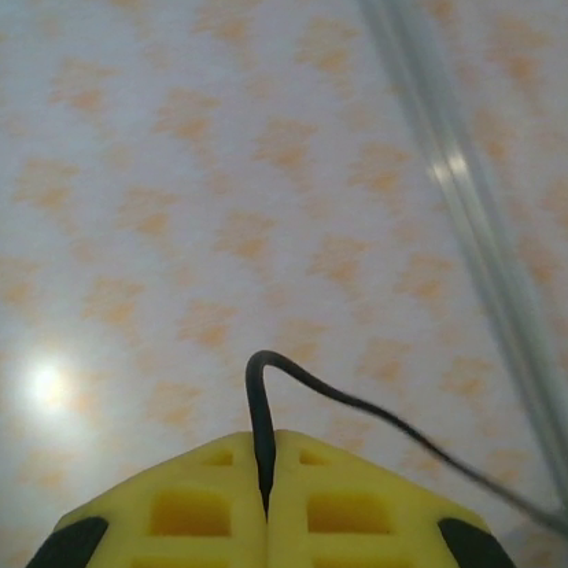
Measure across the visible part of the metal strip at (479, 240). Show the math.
True size ≈ 4.6 cm
Edges: (461, 248), (505, 230)
Size in pixels = √((505 − 461)² + (248 − 230)²) = 48 px
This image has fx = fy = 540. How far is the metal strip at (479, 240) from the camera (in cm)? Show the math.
Depth = focal length × true size / size in pixels = 540 × 4.6 / 48 = 51.8 cm
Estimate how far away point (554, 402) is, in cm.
55.5
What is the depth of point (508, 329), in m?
0.547
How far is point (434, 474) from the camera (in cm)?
59.1
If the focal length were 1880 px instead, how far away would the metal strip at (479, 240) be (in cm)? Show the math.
Depth = focal length × true size / size in pixels = 1880 × 4.6 / 48 = 180.2 cm
